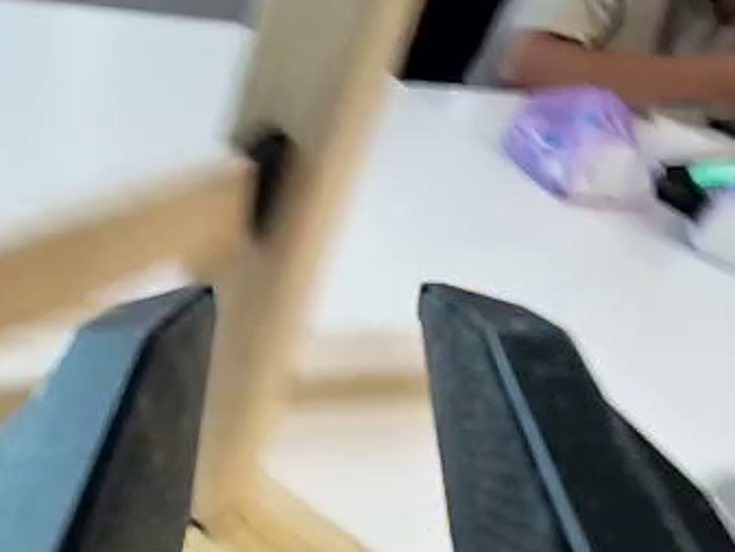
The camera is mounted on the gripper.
which nearer the surface at (504, 62) or the surface at (513, 420) = the surface at (513, 420)
Euclidean distance the surface at (182, 415) to the surface at (723, 228) = 22 in
distance the surface at (504, 62) to the surface at (552, 461) = 36 in
